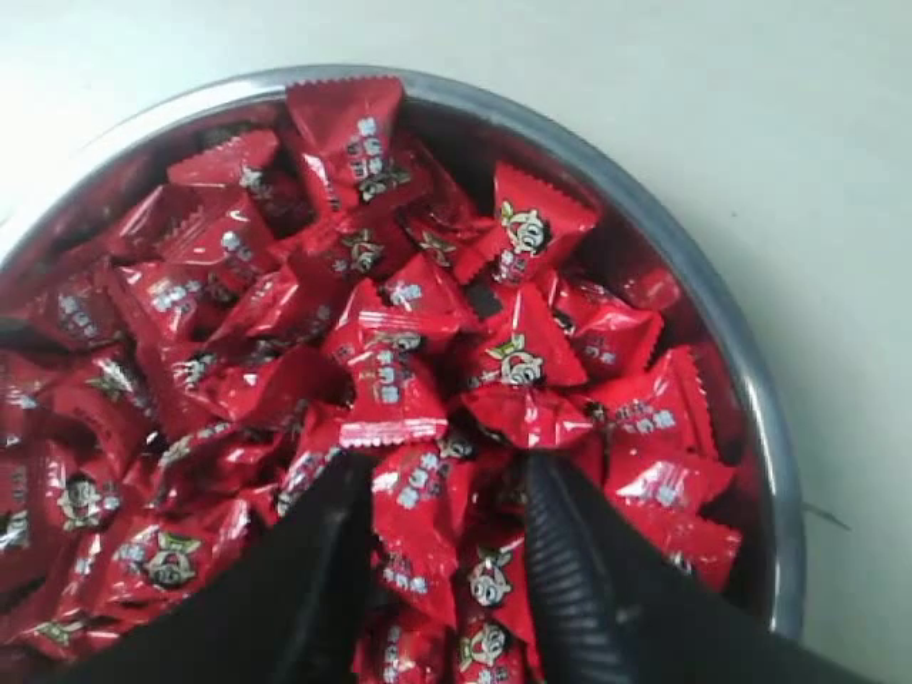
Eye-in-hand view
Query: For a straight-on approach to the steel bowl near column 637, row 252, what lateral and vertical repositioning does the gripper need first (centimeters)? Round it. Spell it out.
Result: Right: five centimetres, up: two centimetres.
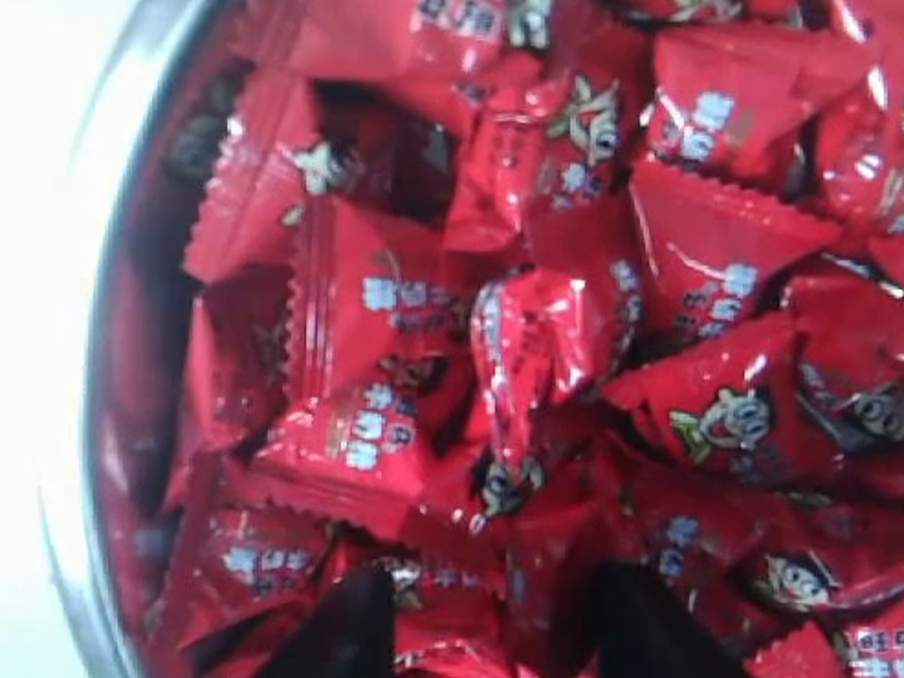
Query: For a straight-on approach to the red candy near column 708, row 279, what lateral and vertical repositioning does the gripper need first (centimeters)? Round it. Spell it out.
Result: Right: three centimetres, up: four centimetres.
